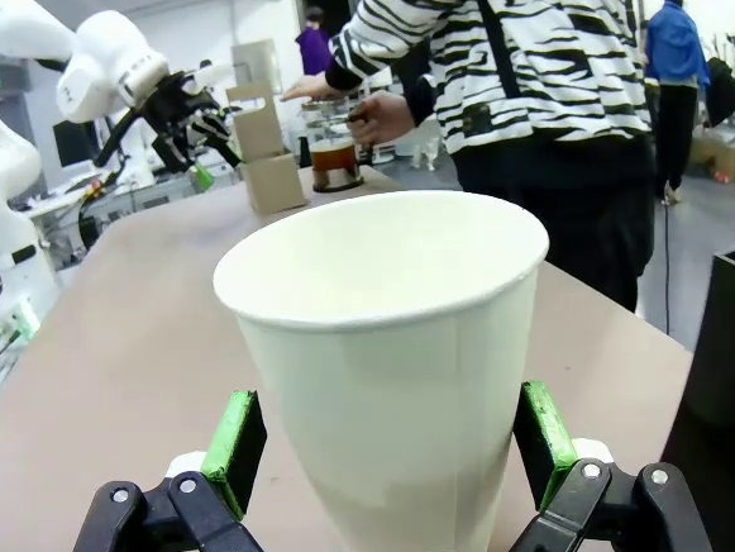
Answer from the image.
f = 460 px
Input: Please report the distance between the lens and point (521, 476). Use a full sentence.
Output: In this image, the depth of point (521, 476) is roughly 0.23 m.
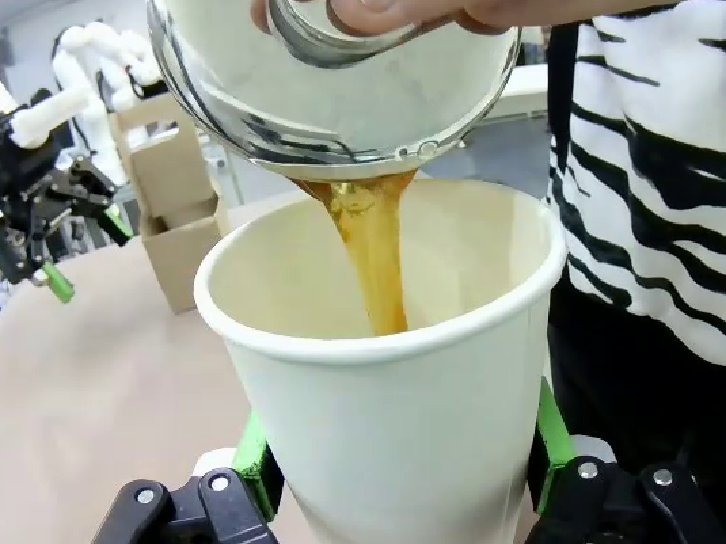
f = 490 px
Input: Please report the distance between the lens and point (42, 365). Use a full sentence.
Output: In this image, the depth of point (42, 365) is roughly 0.47 m.
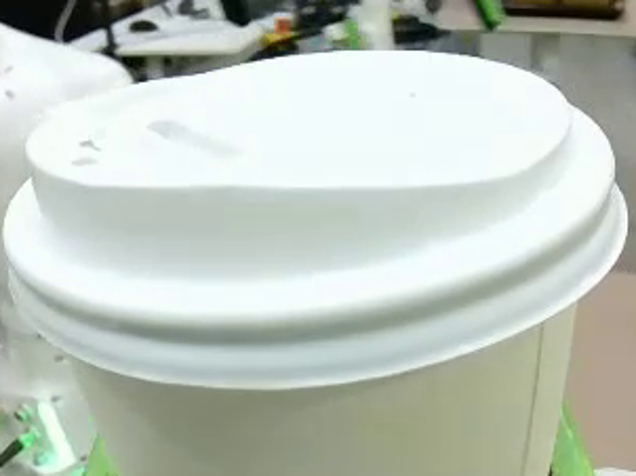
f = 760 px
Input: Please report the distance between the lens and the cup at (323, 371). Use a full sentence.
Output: In this image, the depth of the cup at (323, 371) is roughly 0.07 m.
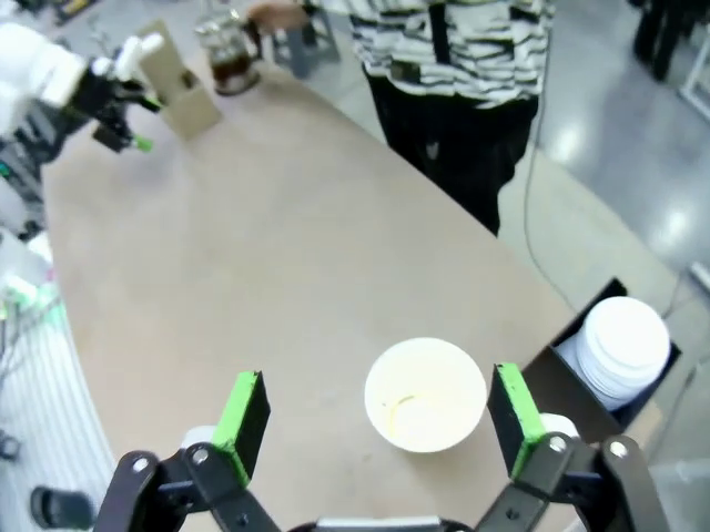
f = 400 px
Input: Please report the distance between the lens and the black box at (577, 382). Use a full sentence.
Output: In this image, the depth of the black box at (577, 382) is roughly 0.30 m.
